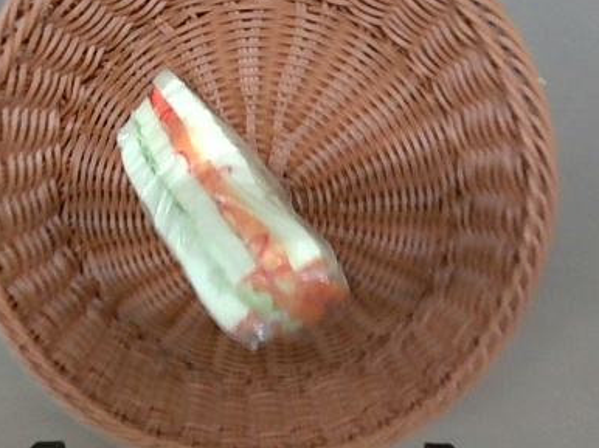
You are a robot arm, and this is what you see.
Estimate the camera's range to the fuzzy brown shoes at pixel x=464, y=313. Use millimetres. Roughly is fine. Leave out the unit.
no fuzzy brown shoes in view
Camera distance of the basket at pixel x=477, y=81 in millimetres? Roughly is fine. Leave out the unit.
299
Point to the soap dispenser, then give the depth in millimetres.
soap dispenser not visible
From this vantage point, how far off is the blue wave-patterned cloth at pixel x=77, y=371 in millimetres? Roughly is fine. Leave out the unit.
not in view
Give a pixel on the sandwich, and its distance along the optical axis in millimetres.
x=228, y=222, 243 mm
